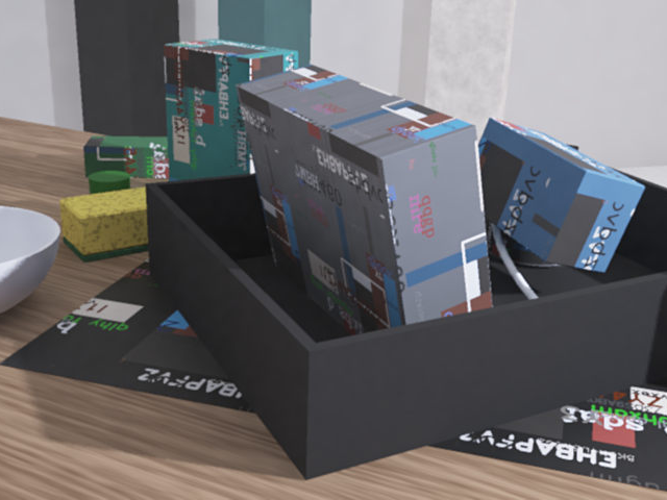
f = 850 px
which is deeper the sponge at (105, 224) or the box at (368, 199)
the sponge
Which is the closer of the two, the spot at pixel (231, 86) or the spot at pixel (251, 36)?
the spot at pixel (231, 86)
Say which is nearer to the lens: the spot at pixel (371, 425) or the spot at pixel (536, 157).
the spot at pixel (371, 425)
